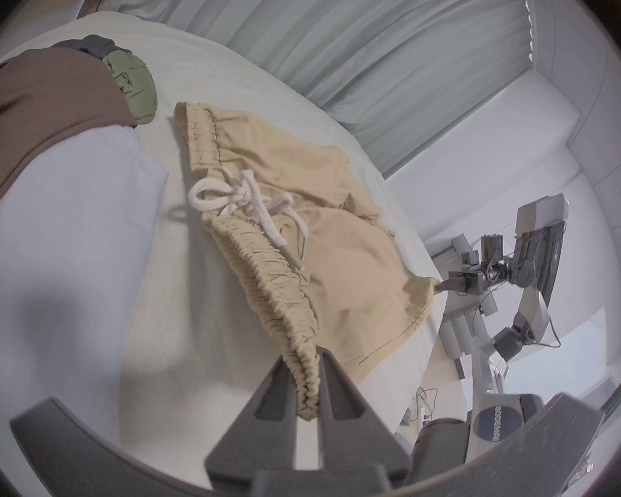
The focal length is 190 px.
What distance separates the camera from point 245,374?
0.347 ft

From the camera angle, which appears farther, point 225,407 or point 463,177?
point 463,177

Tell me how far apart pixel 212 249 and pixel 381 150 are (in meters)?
2.048

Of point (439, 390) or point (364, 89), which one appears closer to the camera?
point (364, 89)

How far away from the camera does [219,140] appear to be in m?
0.157

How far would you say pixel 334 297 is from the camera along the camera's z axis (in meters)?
0.179

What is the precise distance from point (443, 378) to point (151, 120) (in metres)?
2.628

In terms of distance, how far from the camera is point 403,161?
1910 millimetres

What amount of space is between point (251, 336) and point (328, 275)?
3.92 inches

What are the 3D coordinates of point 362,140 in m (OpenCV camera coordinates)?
(0.485, -1.000, 1.560)

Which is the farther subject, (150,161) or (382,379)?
(382,379)

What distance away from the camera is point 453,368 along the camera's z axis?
1.815 m

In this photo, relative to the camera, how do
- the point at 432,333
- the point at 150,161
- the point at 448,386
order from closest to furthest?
the point at 150,161
the point at 432,333
the point at 448,386

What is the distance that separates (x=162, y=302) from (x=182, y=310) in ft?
0.044

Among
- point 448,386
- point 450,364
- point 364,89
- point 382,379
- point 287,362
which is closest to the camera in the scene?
point 287,362

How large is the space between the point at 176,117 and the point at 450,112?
2.338m

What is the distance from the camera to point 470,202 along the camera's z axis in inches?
64.20

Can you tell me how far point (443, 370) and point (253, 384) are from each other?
2.518m

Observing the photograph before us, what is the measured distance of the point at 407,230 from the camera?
775 millimetres

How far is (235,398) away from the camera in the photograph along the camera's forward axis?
9.2 centimetres

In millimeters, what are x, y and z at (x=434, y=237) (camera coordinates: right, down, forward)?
(1623, -147, 2182)

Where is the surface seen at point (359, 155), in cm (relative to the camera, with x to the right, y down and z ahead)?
(27.9, -52.6, 97.5)

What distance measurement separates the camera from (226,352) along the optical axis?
4.16 inches
